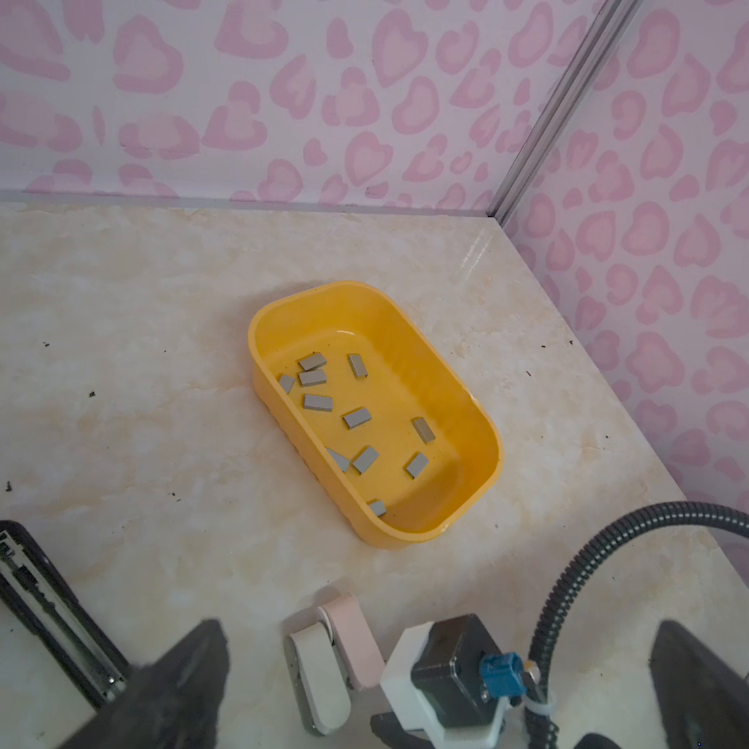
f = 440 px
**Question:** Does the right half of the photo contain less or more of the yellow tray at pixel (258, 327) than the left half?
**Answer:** Less

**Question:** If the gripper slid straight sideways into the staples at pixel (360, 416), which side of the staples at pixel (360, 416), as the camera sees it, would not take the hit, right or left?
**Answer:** Left

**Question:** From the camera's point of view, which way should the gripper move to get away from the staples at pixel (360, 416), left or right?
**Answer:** Right

